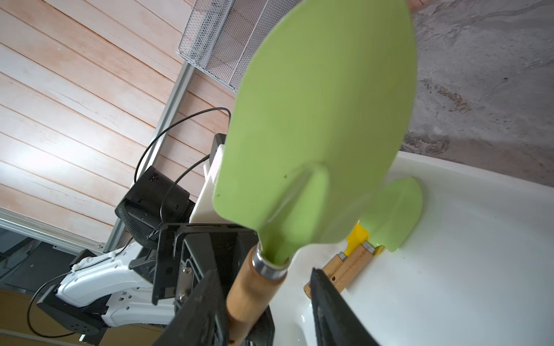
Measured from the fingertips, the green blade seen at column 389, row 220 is 9.5 inches away.
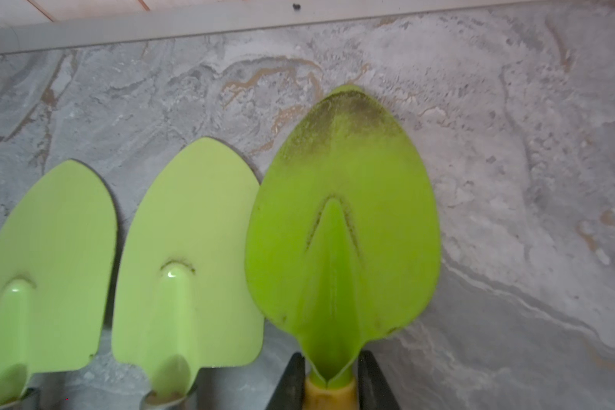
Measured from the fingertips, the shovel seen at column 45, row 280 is 5.3 inches away.
